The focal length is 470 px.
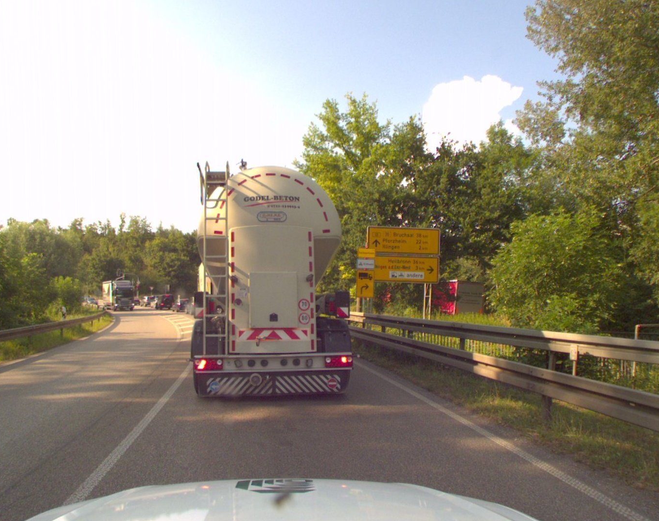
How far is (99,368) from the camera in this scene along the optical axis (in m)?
10.3

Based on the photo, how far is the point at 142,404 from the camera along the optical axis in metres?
6.56

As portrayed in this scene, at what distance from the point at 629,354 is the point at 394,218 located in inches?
693

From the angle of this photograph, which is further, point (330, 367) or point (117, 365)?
point (117, 365)

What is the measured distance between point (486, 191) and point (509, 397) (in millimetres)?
19158

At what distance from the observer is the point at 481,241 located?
2411cm

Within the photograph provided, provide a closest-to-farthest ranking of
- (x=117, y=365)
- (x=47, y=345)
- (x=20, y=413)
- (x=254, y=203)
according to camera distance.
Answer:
(x=20, y=413) → (x=254, y=203) → (x=117, y=365) → (x=47, y=345)

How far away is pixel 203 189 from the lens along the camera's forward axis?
780 centimetres

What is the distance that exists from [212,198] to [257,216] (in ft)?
2.79

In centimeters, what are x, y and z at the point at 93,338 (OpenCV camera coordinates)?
(-1057, 338, 1956)

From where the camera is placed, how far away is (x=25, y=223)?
1805 inches

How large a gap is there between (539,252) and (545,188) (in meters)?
20.8

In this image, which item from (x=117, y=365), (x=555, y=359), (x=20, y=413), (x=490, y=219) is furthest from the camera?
(x=490, y=219)

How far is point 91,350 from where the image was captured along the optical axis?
14.3 m

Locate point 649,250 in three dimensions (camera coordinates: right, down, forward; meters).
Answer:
(14.51, -0.33, 24.15)

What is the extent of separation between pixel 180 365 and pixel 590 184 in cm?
2634

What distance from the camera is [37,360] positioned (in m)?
12.0

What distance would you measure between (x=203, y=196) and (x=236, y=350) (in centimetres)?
261

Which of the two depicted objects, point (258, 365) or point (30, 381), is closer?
point (258, 365)

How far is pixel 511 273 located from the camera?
657 inches

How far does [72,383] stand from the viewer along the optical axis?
8.31 meters

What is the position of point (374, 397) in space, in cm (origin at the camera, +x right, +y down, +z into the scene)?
(65, 213, 741)
